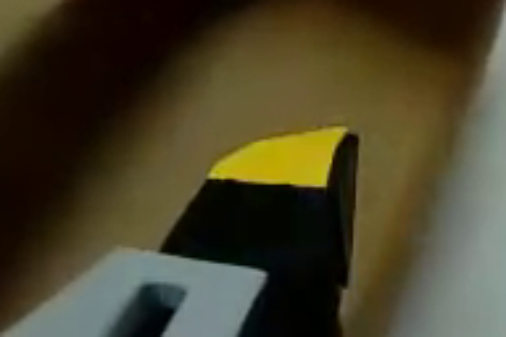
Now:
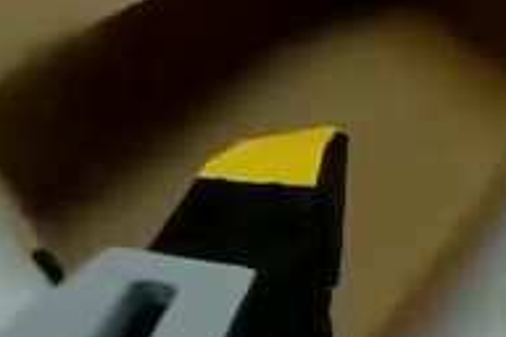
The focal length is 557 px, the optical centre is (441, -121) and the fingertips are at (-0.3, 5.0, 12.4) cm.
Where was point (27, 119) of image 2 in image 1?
out of view
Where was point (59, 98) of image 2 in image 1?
out of view
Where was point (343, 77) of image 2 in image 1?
[251, 73]
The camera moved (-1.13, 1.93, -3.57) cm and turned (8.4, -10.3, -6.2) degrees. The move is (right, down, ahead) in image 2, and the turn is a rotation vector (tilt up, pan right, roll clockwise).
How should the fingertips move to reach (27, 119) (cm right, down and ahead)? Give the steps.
Match in image 1: out of view, so can't triangulate
Depth by eye ≈ 15.3 cm
Right of the camera ≈ -15.7 cm
Down from the camera ≈ 9.1 cm
Offset = (right, down, depth) - fingertips = (-15.7, 9.1, 15.3) - (-0.3, 5.0, 12.4) = (-15.4, 4.1, 2.9) cm
Would closing now pinch that exact spot? no
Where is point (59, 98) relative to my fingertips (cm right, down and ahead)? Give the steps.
Match in image 1: out of view, so can't triangulate
Depth by eye ≈ 16.8 cm
Right of the camera ≈ -15.0 cm
Down from the camera ≈ 8.6 cm
Offset = (right, down, depth) - fingertips = (-15.0, 8.6, 16.8) - (-0.3, 5.0, 12.4) = (-14.7, 3.6, 4.4) cm
Would closing now pinch that exact spot? no
